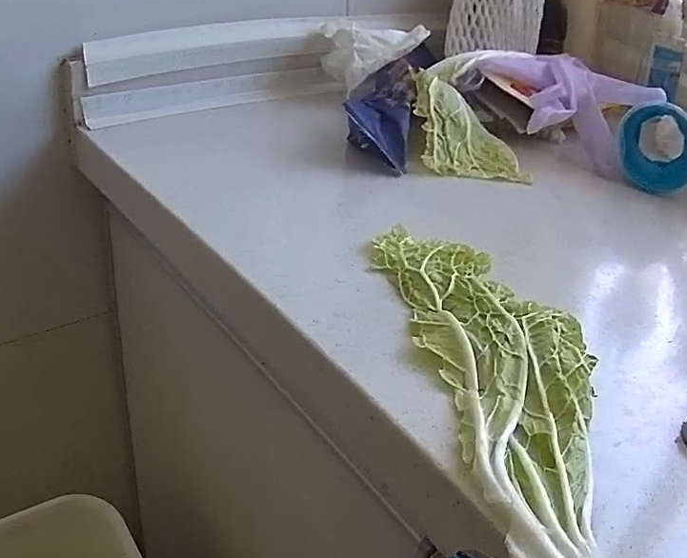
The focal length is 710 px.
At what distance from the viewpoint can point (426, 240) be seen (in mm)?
353

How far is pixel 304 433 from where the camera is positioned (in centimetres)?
33.2

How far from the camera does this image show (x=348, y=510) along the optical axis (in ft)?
1.031

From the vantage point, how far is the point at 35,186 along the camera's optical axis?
472 millimetres

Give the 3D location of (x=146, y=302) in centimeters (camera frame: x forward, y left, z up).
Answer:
(49.0, 14.5, -1.6)

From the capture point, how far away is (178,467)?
0.520 m

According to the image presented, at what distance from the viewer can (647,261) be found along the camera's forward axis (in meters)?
0.372

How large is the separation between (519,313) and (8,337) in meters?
0.415

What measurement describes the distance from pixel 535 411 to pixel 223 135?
290 millimetres

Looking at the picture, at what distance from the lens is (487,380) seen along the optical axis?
253mm

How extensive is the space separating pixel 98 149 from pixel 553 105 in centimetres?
32.3

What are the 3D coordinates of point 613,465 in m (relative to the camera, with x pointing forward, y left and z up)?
(0.233, -0.102, -0.065)

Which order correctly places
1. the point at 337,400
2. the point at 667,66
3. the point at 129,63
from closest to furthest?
the point at 337,400 < the point at 129,63 < the point at 667,66

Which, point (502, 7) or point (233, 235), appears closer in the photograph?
point (233, 235)

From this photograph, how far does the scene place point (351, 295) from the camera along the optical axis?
29.9 centimetres

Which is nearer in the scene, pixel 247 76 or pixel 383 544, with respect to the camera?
pixel 383 544

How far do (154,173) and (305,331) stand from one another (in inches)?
6.64

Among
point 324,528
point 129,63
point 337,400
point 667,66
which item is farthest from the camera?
point 667,66

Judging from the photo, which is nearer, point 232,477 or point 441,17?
point 232,477

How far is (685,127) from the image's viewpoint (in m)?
0.448

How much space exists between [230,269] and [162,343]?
0.199 m

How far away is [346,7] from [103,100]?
230mm

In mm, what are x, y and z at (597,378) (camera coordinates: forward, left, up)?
(275, -109, -39)
